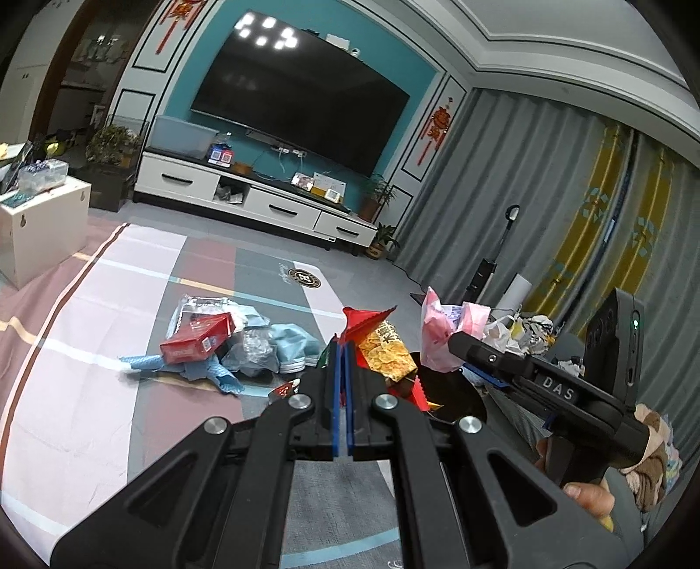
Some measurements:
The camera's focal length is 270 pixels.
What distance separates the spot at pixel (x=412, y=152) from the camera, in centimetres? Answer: 243.2 centimetres.
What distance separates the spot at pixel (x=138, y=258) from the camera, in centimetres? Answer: 39.0 centimetres.
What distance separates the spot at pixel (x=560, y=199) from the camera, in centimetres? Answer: 152.3 centimetres.
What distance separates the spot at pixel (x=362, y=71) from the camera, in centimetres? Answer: 175.0 centimetres.
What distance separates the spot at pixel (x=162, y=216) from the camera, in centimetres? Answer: 147.8 centimetres.
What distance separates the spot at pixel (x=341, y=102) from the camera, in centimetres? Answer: 185.9 centimetres.
